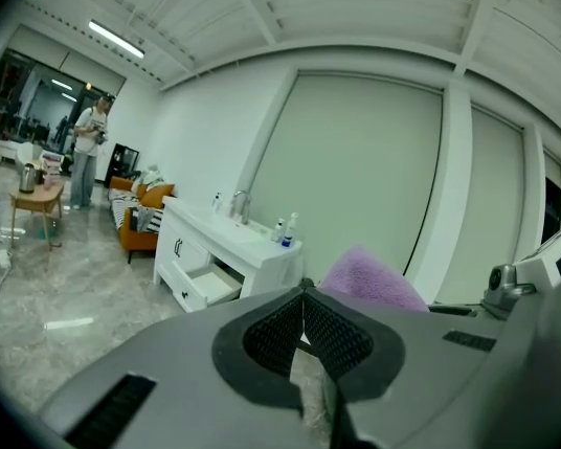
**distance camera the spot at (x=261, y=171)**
Around 150.5 centimeters

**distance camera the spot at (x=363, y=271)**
Around 11.0 centimeters

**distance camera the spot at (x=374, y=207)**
Around 105.1 centimeters

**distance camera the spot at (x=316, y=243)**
Around 124.3 centimeters

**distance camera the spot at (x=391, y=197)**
Around 99.1 centimeters

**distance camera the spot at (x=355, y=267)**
Around 11.5 centimeters

